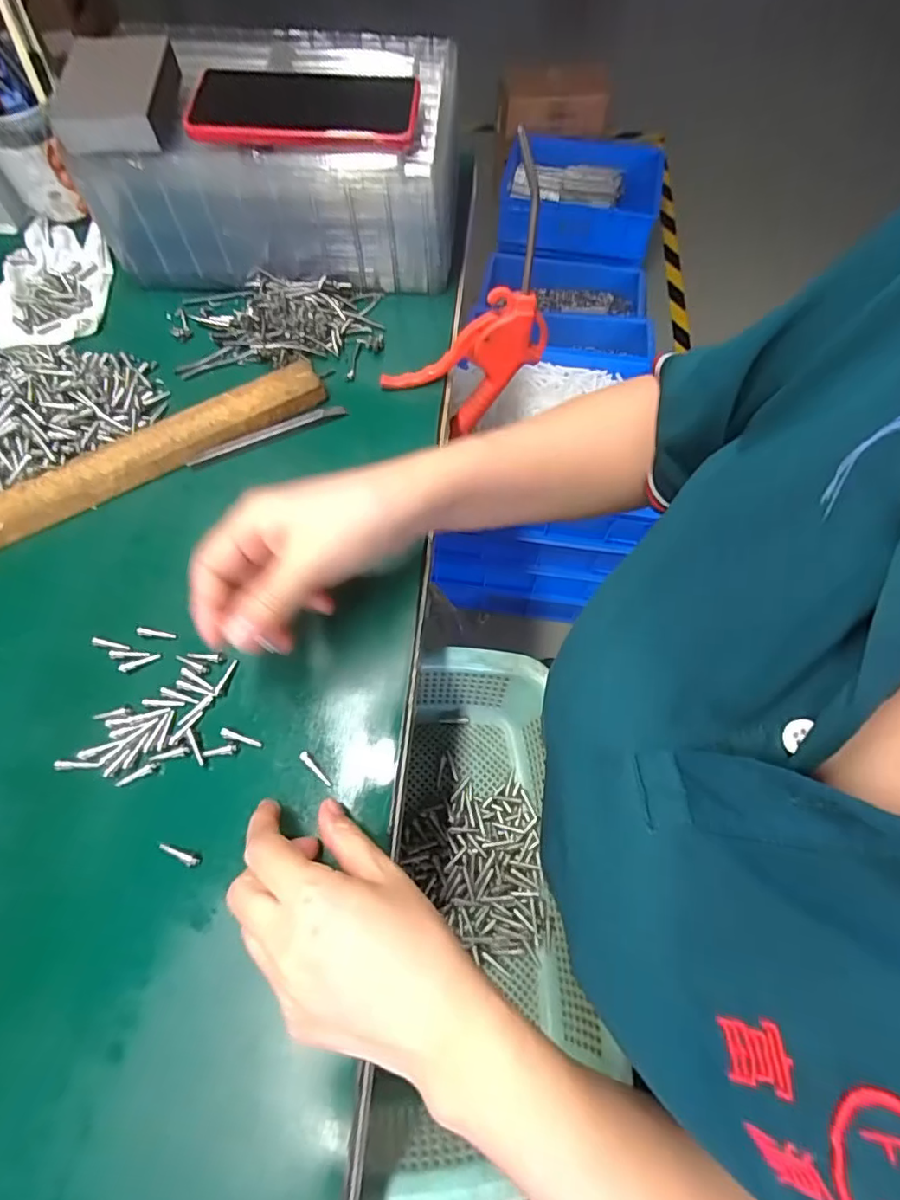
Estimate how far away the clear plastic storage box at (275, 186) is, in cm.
47.2
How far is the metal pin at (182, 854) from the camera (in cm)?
30.6
